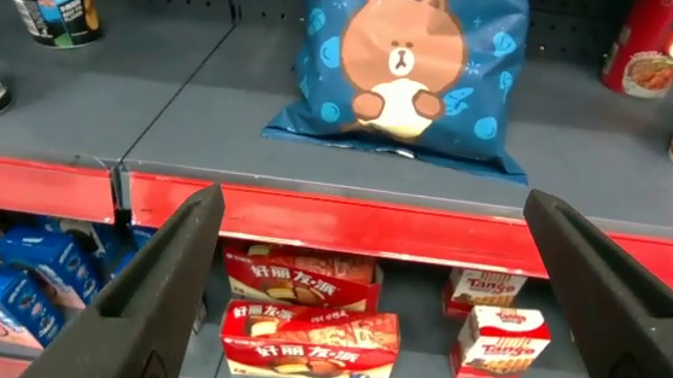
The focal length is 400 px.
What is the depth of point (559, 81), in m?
0.450
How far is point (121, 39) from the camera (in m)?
0.441
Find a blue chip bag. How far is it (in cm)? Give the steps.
Location: (408, 65)
Opposite edges: (300, 87), (511, 88)
Apparent span = √((511 − 300)² + (88 − 87)²) = 211 px
Actual span ≈ 16.0 cm
Depth = focal length × actual span / apparent span = 400 × 16.0 / 211 = 30.3 cm
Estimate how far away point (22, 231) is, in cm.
59.8
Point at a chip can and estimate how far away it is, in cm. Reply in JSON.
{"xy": [59, 16], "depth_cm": 39.6}
